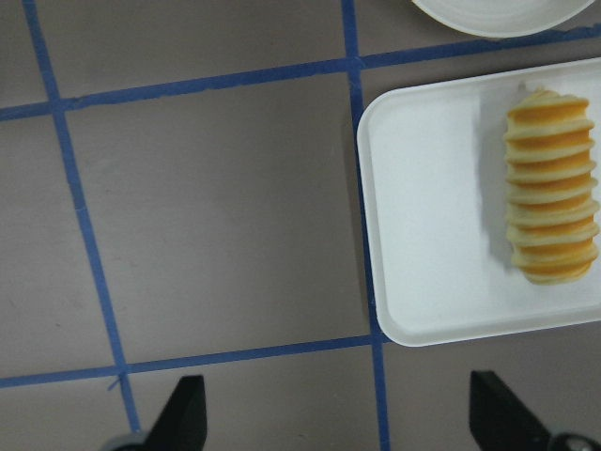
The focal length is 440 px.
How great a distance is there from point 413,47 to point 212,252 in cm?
23.4

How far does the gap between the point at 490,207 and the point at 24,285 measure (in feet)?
1.353

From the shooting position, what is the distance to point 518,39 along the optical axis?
33.6 cm

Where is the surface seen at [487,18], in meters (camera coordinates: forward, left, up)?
(0.324, -0.138, 0.154)

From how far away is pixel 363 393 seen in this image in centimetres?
41.8

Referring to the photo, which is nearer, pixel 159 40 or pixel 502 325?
pixel 159 40

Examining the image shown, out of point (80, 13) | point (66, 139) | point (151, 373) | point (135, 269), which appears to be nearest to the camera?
point (80, 13)

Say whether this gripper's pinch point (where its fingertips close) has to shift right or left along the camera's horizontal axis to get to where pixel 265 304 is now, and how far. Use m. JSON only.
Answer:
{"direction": "left", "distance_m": 0.045}

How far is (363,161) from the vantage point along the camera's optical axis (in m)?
0.355

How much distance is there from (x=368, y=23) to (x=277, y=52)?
7.3 cm

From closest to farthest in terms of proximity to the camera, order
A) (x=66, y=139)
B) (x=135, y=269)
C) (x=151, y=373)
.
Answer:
1. (x=66, y=139)
2. (x=135, y=269)
3. (x=151, y=373)

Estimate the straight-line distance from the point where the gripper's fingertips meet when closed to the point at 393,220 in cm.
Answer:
22.9

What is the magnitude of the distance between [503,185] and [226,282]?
25.1 cm

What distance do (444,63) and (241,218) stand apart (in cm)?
20.5

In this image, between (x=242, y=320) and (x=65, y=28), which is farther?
(x=242, y=320)

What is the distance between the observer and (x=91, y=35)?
33.4 cm

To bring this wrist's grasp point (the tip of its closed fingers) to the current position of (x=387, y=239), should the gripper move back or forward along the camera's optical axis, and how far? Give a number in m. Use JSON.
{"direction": "forward", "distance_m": 0.215}

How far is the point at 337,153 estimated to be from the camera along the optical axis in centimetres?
35.8

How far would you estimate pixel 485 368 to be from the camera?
1.354ft

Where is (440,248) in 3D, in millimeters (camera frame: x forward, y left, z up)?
(378, -120, -20)

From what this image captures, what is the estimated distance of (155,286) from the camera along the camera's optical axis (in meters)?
0.388

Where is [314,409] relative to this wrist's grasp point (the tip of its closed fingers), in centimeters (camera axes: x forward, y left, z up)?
(26.3, 0.0, -12.0)

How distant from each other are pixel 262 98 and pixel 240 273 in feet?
0.494

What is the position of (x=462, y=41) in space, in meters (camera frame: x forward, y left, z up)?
(0.336, -0.123, 0.142)

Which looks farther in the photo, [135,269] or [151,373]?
[151,373]

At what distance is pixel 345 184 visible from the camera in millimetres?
365

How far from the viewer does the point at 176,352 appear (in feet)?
1.332
